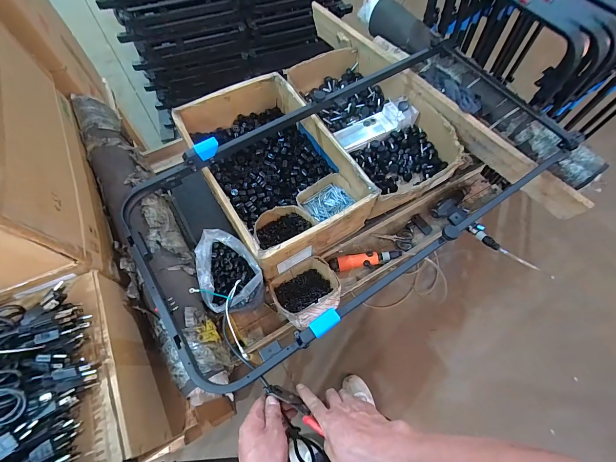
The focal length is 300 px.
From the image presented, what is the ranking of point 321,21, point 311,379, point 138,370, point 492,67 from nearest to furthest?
1. point 138,370
2. point 321,21
3. point 311,379
4. point 492,67

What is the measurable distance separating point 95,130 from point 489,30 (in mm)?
1531

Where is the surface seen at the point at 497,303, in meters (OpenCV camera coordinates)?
(0.898, 0.343, 1.402)

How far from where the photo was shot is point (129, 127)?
124.1 cm

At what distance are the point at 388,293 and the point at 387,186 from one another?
719mm

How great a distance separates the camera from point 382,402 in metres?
1.262

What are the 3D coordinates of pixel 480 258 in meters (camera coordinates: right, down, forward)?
(0.881, 0.140, 1.510)

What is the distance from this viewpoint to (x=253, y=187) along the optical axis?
0.895 m

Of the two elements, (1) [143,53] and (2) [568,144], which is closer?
(2) [568,144]

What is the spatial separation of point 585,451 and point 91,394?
1.701 metres

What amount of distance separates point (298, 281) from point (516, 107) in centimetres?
80.7

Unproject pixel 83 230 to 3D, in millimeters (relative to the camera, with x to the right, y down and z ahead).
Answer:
(-436, 0, 575)

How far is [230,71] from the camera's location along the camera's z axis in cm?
153.1

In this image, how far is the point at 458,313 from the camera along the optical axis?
1479 mm

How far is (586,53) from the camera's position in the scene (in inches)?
31.05

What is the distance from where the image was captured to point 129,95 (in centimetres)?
216.0

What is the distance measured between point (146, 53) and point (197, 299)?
1.275 m

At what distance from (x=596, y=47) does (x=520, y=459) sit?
1014 millimetres

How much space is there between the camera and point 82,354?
0.509 metres

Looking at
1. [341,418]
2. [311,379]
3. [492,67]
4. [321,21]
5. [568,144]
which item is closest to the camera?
[341,418]

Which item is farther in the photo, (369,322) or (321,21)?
(369,322)

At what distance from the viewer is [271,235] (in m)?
0.827
